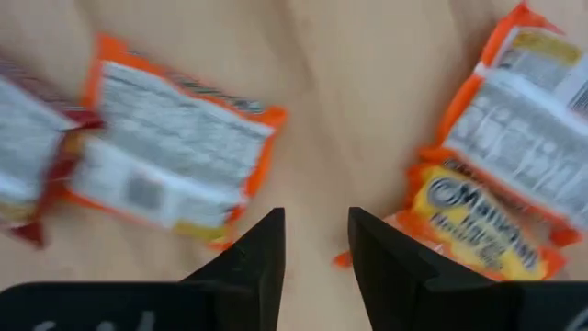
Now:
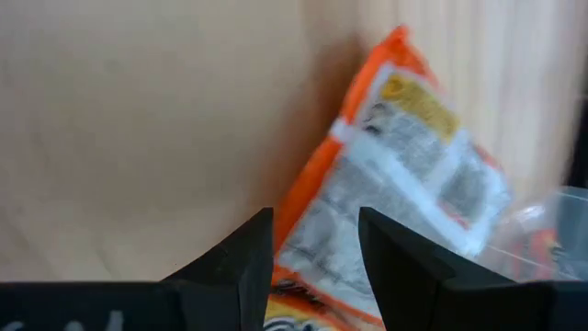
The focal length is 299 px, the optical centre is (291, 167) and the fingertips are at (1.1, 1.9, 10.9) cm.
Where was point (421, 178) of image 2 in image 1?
[549, 91]
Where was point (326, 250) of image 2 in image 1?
[476, 136]
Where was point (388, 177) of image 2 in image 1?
[519, 92]
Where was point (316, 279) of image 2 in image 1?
[469, 153]
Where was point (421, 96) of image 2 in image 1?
[543, 40]
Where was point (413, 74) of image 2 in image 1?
[537, 28]
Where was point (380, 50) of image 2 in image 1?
[508, 18]
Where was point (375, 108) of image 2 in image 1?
[507, 53]
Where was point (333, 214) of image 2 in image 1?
[480, 114]
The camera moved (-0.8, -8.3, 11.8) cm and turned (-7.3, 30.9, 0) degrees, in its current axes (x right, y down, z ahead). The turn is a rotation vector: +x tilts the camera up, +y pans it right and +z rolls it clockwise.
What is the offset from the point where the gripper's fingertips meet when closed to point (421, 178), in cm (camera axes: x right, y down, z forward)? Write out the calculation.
In image 1: (549, 91)
Lens distortion: small
With the camera's turn undone = (549, 91) rotated by (7.3, -30.9, 0) degrees = (347, 72)
Disparity in y = 72 - 178 = -106 px
Pixels from centre = 72 - 167 = -95 px
Depth = (focal length * move down - pixels from centre * move ahead) / disparity = (299 * (-8.3) - (-95) * 11.8) / (-106) = (-2481.7 - (-1121)) / (-106) = -1360.7 / (-106) = 12.8 cm
Right of the camera = (x - centre x) * depth / focal length = (421 - 291) * 12.8 / 299 = 5.6 cm
Down from the camera = (y - centre y) * depth / focal length = (178 - 167) * 12.8 / 299 = 0.5 cm
Offset = (right, down, depth) - fingertips = (5.6, 0.5, 12.8) - (1.1, 1.9, 10.9) = (4.5, -1.4, 1.9) cm
Between the fingers? no
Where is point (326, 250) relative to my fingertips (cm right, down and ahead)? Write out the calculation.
In image 1: (476, 136)
Lens distortion: small
With the camera's turn undone = (476, 136) rotated by (7.3, -30.9, 0) degrees = (297, 104)
Disparity in y = 104 - 250 = -146 px
Pixels from centre = 104 - 167 = -63 px
Depth = (focal length * move down - pixels from centre * move ahead) / disparity = (299 * (-8.3) - (-63) * 11.8) / (-146) = (-2481.7 - (-743.4)) / (-146) = -1738.3 / (-146) = 11.9 cm
Right of the camera = (x - centre x) * depth / focal length = (326 - 291) * 11.9 / 299 = 1.4 cm
Down from the camera = (y - centre y) * depth / focal length = (250 - 167) * 11.9 / 299 = 3.3 cm
Offset = (right, down, depth) - fingertips = (1.4, 3.3, 11.9) - (1.1, 1.9, 10.9) = (0.3, 1.4, 1.0) cm
Between the fingers? maybe
